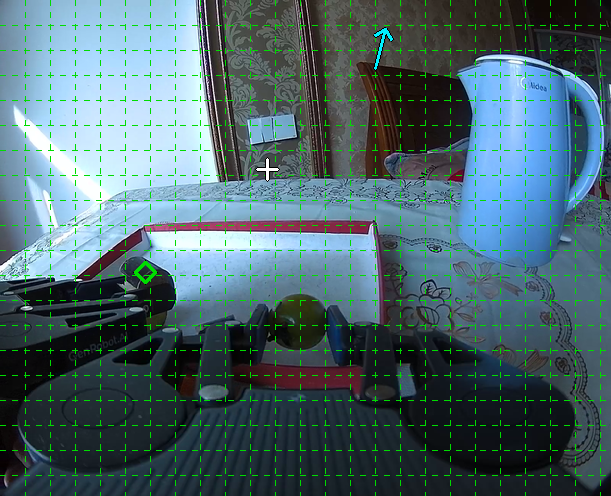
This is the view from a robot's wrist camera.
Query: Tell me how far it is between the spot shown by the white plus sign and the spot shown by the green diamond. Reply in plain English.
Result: 87.3 cm or so.
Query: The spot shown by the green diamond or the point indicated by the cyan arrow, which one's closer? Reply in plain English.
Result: The spot shown by the green diamond is in front.
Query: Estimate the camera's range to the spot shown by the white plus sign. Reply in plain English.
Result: Roughly 100.1 cm.
